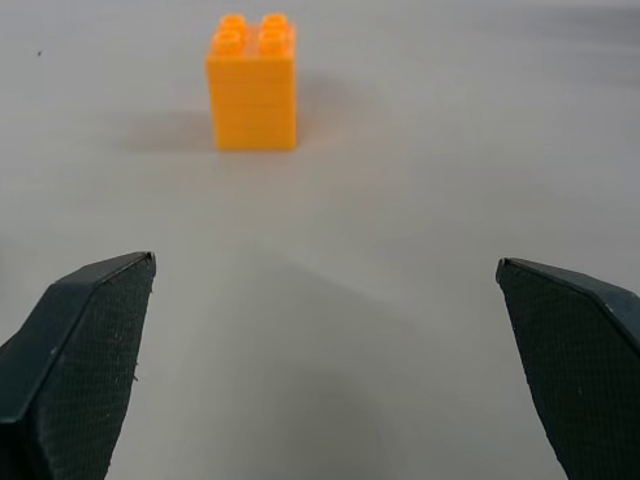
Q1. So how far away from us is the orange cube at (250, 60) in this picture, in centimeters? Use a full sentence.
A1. The orange cube at (250, 60) lies at roughly 19.1 centimeters from the camera.

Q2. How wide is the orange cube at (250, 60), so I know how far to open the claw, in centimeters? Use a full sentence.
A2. In reality, the orange cube at (250, 60) is 3.3 centimeters wide.

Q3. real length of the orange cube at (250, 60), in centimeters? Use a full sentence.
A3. The object referred to as the orange cube at (250, 60) is roughly 5.3 centimeters long.

